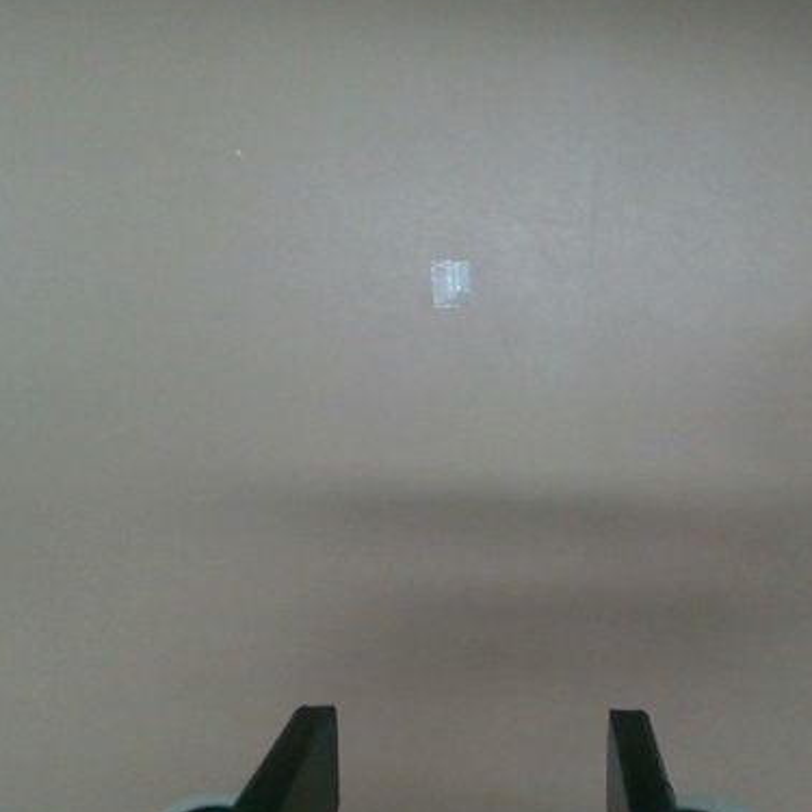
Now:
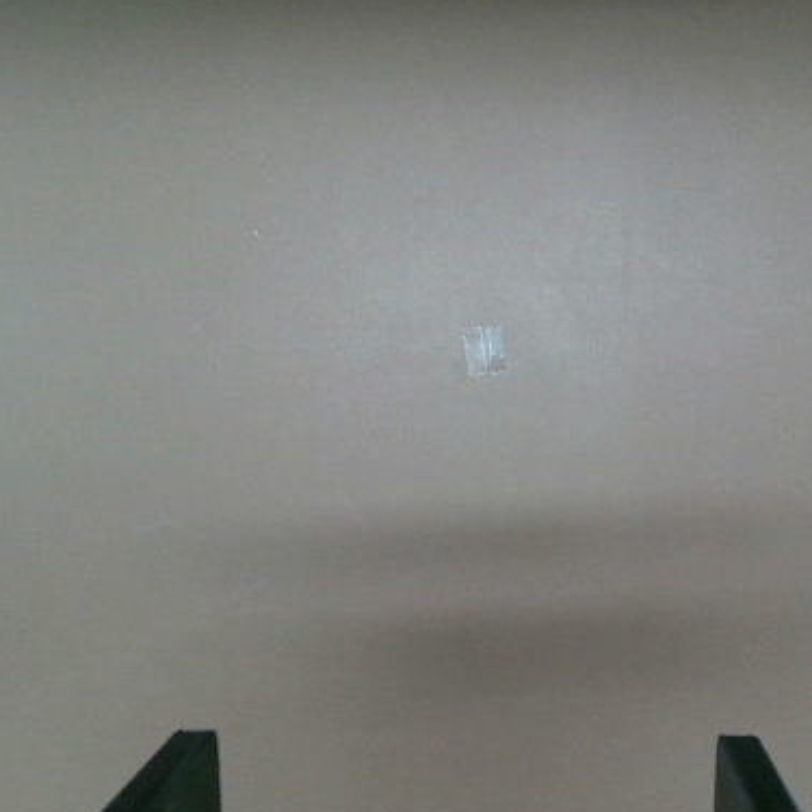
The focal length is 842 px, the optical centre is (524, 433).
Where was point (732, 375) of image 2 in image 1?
[682, 321]
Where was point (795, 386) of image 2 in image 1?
[740, 336]
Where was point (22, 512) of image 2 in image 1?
[9, 407]
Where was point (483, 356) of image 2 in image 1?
[450, 289]
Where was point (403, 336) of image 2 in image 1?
[375, 264]
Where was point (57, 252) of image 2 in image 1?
[50, 162]
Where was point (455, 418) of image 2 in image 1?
[419, 345]
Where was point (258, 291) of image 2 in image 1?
[240, 212]
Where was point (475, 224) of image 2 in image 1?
[449, 161]
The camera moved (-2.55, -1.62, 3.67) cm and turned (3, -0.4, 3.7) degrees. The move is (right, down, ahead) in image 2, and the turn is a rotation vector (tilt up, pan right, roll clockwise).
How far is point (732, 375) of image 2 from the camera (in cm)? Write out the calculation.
In image 1: (682, 321)
Lens distortion: small
Without the rotation = (682, 321) rotated by (-3, 0.4, -3.7) degrees = (681, 355)
Shift in x = 681 − 732 = -51 px
Pixels from centre = 681 − 524 = 157 px
Depth = (focal length × move right − pixels from centre × move ahead) ÷ shift = (842 × (-2.55) − 157 × 3.67) ÷ (-51) = (-2147.1 − 576.19) ÷ (-51) = -2723.29 ÷ (-51) = 53.4 cm
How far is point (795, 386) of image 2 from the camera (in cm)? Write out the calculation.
In image 1: (740, 336)
Lens distortion: small
Without the rotation = (740, 336) rotated by (-3, 0.4, -3.7) degrees = (740, 366)
Shift in x = 740 − 795 = -55 px
Pixels from centre = 740 − 524 = 216 px
Depth = (focal length × move right − pixels from centre × move ahead) ÷ shift = (842 × (-2.55) − 216 × 3.67) ÷ (-55) = (-2147.1 − 792.72) ÷ (-55) = -2939.82 ÷ (-55) = 53.5 cm
